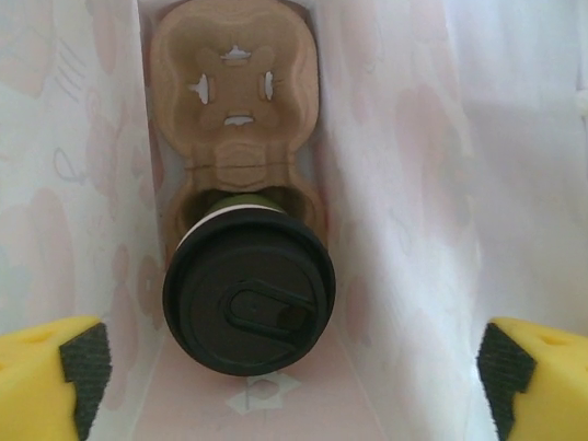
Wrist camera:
Query: How far is the round black plastic lid at (x=250, y=293) from my fingertips in mm? Number only.
Result: 112
